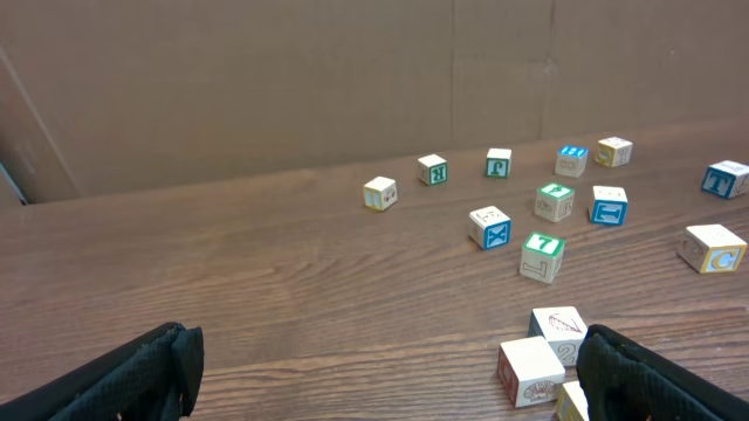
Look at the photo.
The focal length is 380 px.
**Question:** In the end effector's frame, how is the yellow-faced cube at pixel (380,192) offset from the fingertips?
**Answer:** right: 0.006 meters, down: 0.110 meters, forward: 0.354 meters

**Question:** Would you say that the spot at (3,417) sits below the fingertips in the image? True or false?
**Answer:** true

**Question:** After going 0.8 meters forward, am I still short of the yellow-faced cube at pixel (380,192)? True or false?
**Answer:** false

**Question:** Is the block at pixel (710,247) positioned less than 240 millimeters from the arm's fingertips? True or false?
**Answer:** false

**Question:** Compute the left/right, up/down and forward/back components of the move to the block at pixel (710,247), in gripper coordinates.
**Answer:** right: 0.280 meters, down: 0.093 meters, forward: 0.200 meters

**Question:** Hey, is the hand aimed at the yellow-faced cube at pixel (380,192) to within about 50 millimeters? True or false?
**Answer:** false

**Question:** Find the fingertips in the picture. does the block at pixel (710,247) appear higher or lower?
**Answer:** higher

